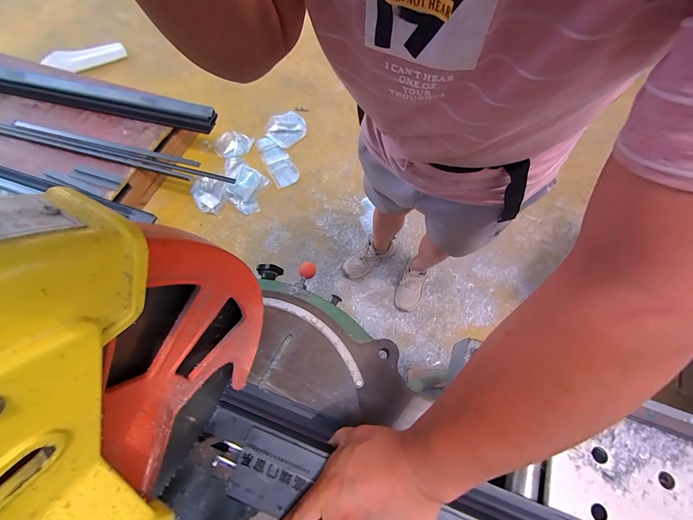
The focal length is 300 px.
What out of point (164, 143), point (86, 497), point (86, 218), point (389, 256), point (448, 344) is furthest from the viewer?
point (164, 143)

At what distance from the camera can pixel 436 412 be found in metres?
0.250

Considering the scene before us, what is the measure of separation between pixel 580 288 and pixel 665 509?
17.33 inches

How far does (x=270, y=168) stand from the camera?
1.554 meters

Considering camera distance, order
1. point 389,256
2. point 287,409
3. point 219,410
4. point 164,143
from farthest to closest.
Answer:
point 164,143 > point 389,256 > point 287,409 > point 219,410

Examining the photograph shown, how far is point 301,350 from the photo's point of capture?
0.447 m

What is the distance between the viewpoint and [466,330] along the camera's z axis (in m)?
1.221

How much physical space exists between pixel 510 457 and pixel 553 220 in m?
1.538

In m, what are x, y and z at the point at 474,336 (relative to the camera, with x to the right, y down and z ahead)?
(0.526, 0.313, 1.209)

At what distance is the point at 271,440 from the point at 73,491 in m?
0.202

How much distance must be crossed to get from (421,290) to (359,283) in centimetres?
26.9

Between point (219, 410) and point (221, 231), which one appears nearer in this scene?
point (219, 410)

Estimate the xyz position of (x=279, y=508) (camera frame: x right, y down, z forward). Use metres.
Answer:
(-0.063, 0.236, 0.280)

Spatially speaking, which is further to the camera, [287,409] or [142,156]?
[142,156]

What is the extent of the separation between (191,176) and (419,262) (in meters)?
1.225

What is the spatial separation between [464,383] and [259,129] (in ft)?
5.827

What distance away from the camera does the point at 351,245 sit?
139.0 centimetres

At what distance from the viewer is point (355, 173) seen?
5.079 ft

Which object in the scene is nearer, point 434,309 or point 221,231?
point 434,309

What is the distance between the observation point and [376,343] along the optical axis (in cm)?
45.1

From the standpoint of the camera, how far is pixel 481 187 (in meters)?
0.482

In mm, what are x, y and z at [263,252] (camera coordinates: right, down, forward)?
(-384, -36, 1370)

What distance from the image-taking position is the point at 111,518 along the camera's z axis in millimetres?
137
